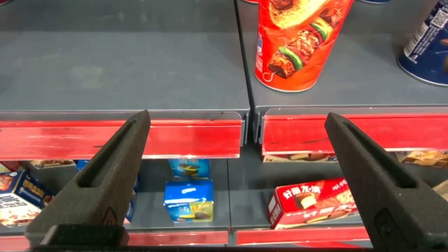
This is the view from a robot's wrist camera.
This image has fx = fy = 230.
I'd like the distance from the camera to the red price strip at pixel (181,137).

21.2 centimetres

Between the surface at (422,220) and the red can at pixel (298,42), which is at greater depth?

the red can at pixel (298,42)

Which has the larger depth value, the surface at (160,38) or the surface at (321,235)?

the surface at (321,235)

